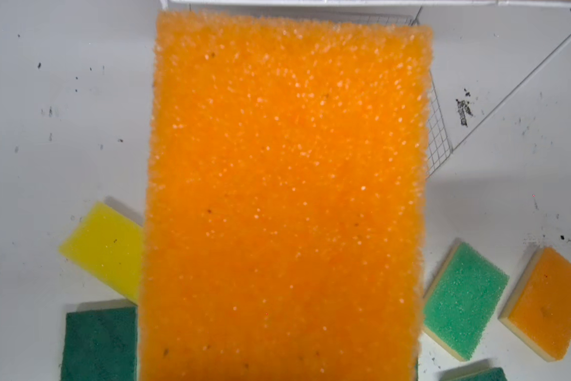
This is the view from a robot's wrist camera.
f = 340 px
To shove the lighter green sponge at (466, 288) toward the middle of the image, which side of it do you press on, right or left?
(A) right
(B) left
A

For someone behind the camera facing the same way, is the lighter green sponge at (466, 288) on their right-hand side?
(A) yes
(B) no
A

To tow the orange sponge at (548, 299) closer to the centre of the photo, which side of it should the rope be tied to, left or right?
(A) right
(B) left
B

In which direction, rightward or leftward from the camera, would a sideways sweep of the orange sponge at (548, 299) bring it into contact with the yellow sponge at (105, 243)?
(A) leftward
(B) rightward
A

